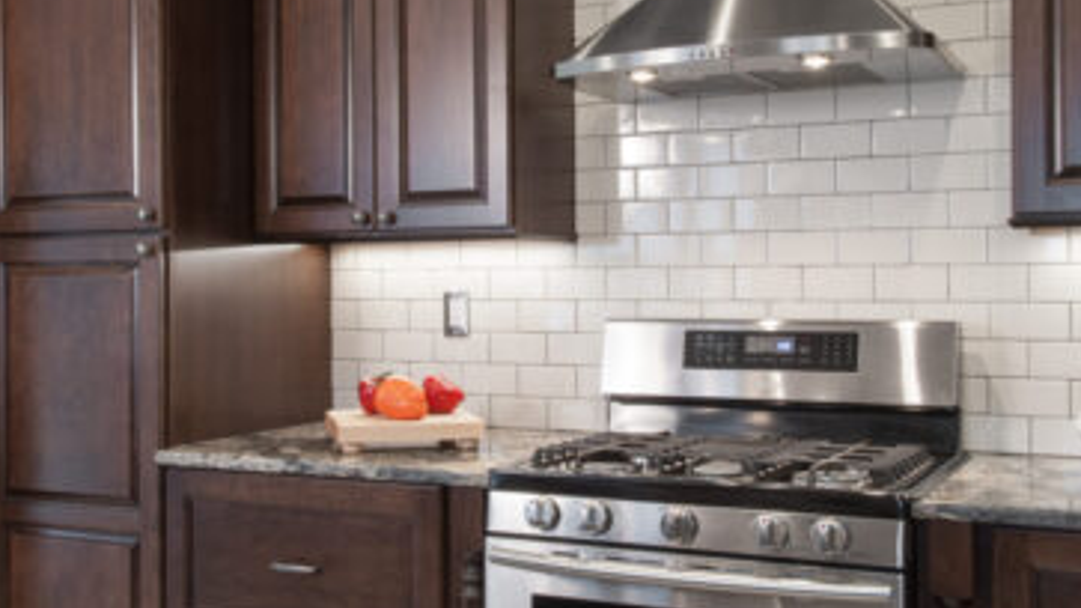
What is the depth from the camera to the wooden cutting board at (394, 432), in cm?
294.5
